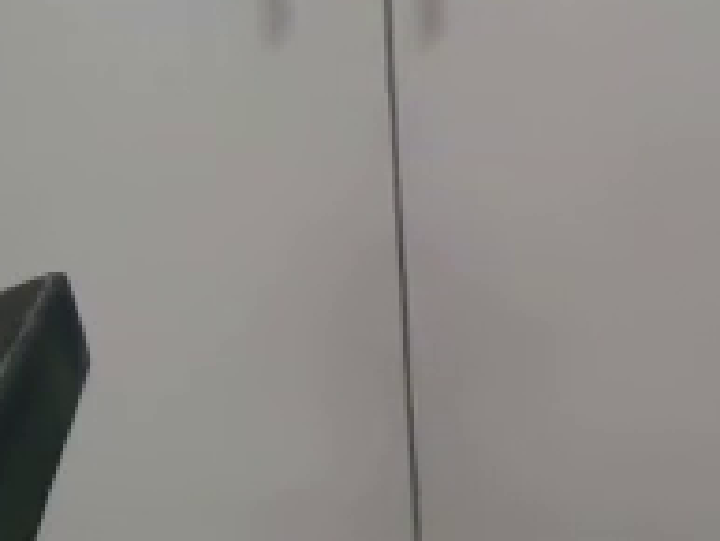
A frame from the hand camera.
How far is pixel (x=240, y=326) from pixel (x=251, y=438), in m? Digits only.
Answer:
0.093
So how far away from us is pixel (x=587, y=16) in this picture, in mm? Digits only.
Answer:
654
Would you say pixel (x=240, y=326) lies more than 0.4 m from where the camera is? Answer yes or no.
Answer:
yes
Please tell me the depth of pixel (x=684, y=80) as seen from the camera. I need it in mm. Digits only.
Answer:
667
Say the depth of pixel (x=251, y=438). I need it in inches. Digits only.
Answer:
32.8
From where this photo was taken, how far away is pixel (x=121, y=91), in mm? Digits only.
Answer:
706
